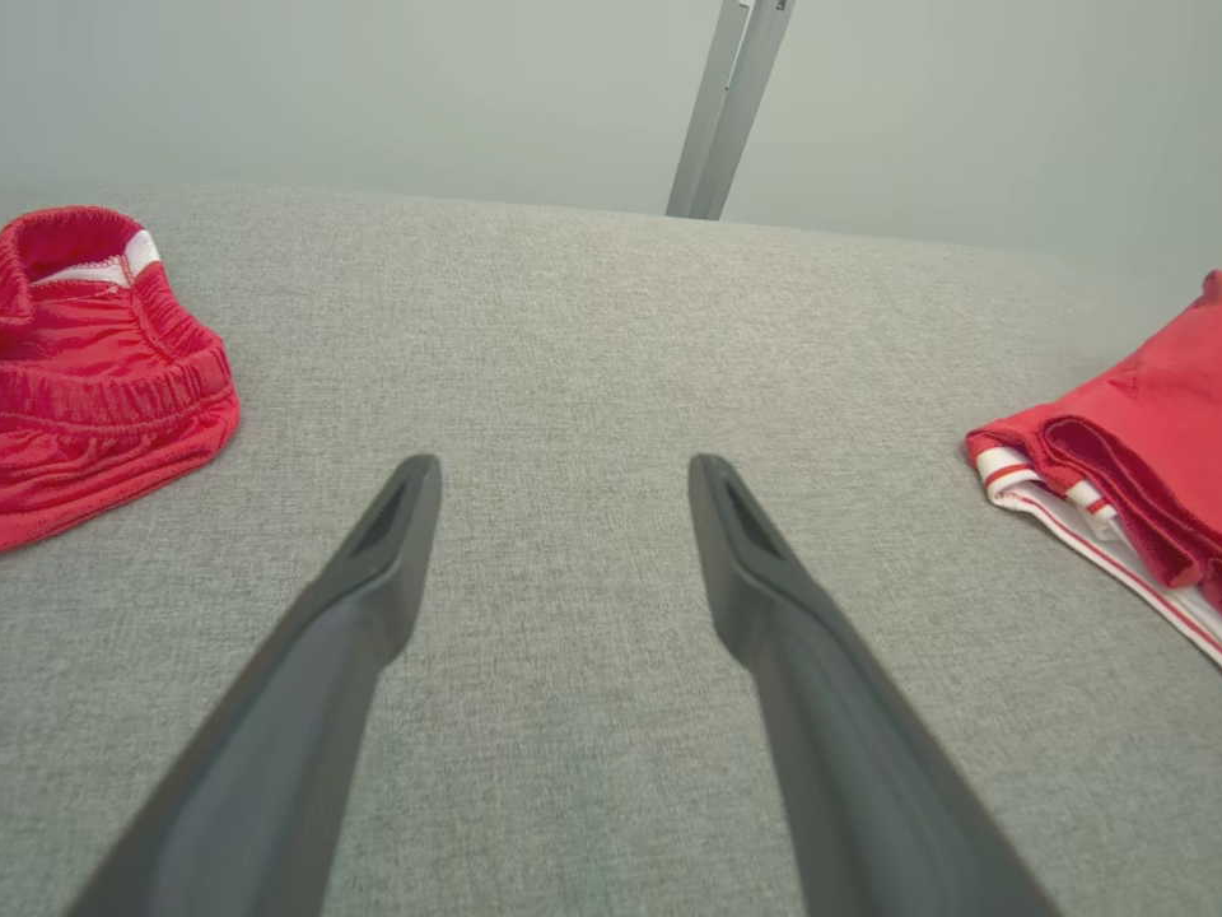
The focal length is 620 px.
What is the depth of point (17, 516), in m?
0.170
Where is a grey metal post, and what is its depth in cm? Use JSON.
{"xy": [730, 101], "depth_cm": 66.7}
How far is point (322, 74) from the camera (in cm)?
58.4
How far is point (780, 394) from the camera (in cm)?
27.1
